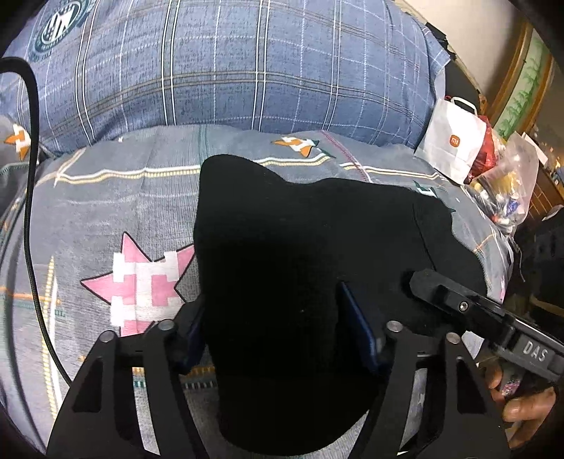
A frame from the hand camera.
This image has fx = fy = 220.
### Work out how far the blue plaid pillow seen at [229, 64] is from the camera's viewpoint. [cm]
27.3

### The grey bedspread seen at [106, 198] is how far from the camera, in cm?
17.1

### Give me the depth of the surface at [381, 102]. [cm]
41.5

### Say the depth of the surface at [147, 185]. [cm]
19.4

